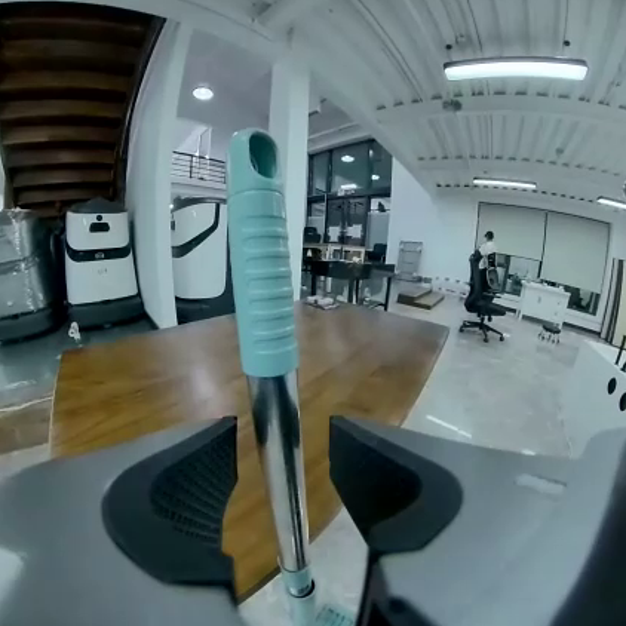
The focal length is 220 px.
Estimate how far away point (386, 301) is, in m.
2.62
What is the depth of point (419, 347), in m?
0.53
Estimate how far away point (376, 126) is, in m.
2.26
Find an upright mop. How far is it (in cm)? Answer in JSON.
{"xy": [263, 273], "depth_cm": 7.7}
